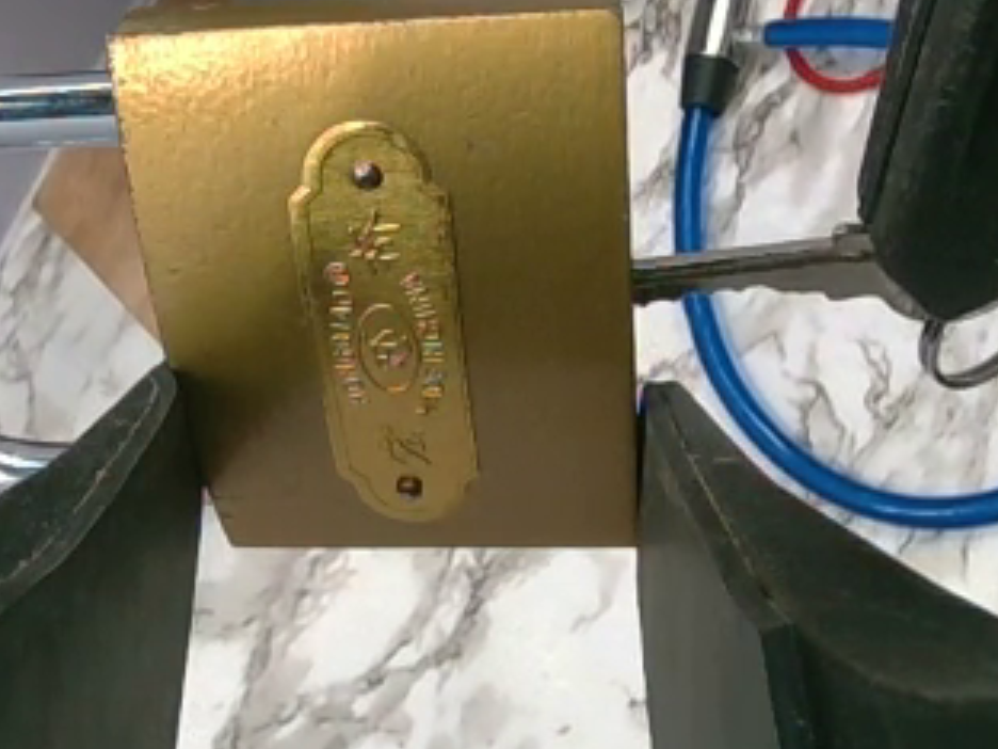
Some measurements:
What depth would a depth sensor at the camera report for the brass padlock @ [382, 190]? Reply in plain English.
Answer:
That's 0.123 m.
How wide does the brass padlock @ [382, 190] measure? Reply in plain English.
Answer:
It measures about 0.049 m.
